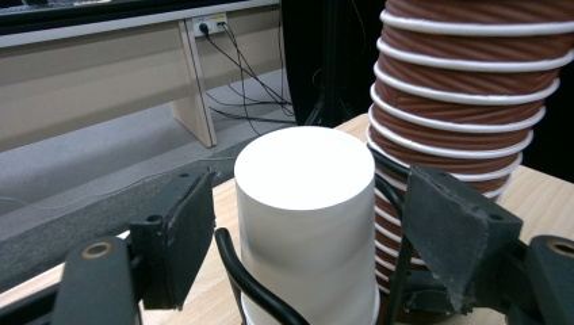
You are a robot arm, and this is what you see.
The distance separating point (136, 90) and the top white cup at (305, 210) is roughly 143 centimetres.
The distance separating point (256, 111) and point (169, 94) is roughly 64 centimetres.
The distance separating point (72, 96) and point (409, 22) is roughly 141 centimetres.
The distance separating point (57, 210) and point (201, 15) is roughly 110 centimetres.
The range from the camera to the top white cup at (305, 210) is 8 centimetres.
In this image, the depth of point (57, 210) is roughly 133 centimetres.
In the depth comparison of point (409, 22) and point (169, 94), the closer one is point (409, 22).
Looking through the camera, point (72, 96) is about 117 centimetres away.
